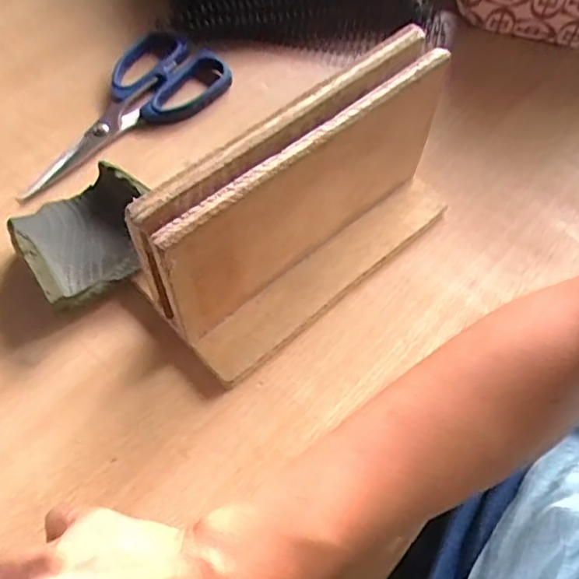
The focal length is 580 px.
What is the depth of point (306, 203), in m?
0.29
